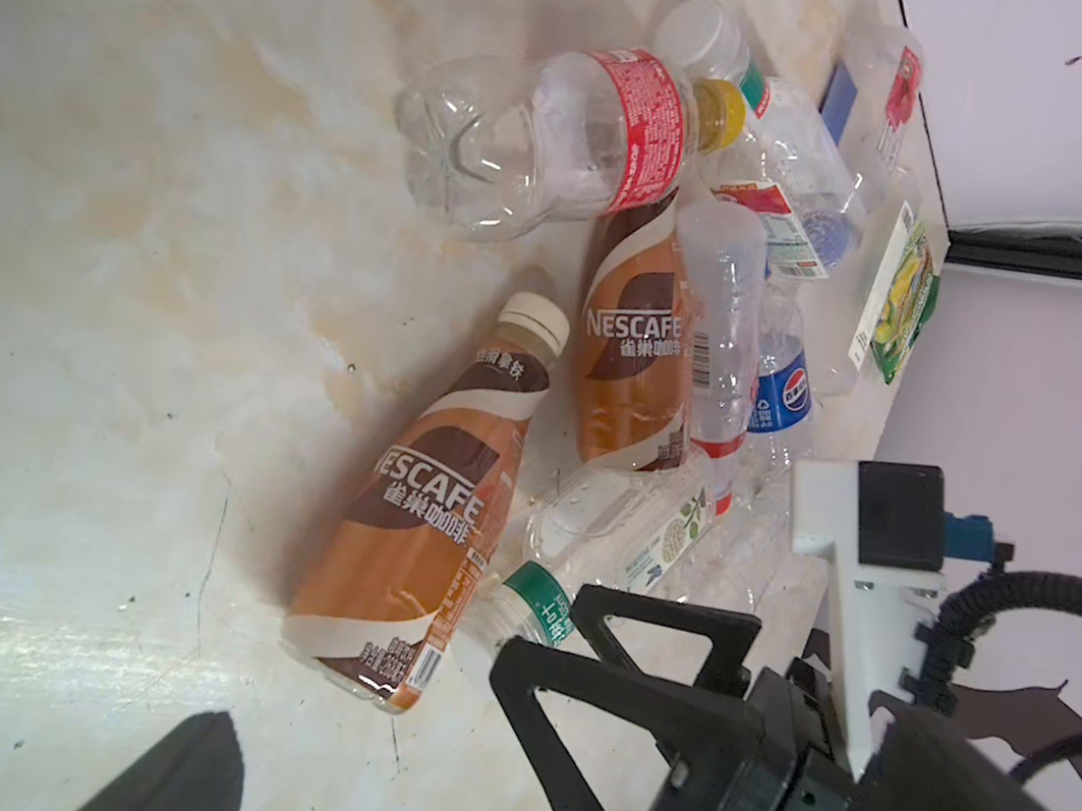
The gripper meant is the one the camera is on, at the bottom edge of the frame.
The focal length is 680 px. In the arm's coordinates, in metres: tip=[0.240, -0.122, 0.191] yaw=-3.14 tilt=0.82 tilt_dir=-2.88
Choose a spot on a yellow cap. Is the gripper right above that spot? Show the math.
Yellow cap: pixel (723, 108)
Where the gripper would land: (126, 421)
Offset right in the image ≈ 0.237 m
Offset up in the image ≈ 0.097 m
Image right, in the arm's axes = (cos(yaw), sin(yaw)) = (cos(-3.14), sin(-3.14)) = (-1.000, -0.002)
Image up, in the arm's axes = (-sin(yaw), cos(yaw)) = (0.002, -1.000)
Move = offset right × image right + offset up × image up = 0.237 × (-1.000, -0.002) + 0.097 × (0.002, -1.000) = (-0.237, -0.097) m
Target = tip + move = (0.240, -0.122) + (-0.237, -0.097) = (0.003, -0.219) m
Length of the move = √((-0.237)² + (-0.097)²) = 0.256 m
Lined up (within 0.02 m)? 0.256 ≥ 0.02, so no
